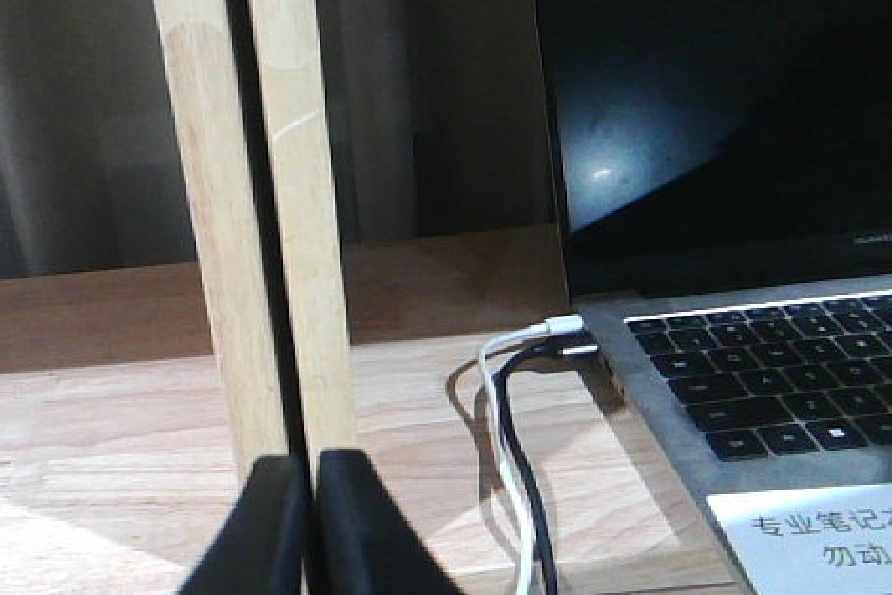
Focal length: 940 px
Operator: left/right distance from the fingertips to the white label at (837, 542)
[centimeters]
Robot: Should be 17.6 centimeters to the right.
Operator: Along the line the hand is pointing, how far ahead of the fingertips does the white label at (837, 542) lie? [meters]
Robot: The white label at (837, 542): 0.155 meters.
